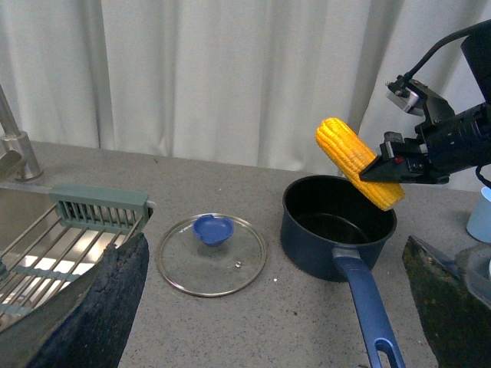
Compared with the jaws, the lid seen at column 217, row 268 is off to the left.
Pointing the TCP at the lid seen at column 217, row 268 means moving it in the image down.
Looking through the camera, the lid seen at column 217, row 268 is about 454mm away.
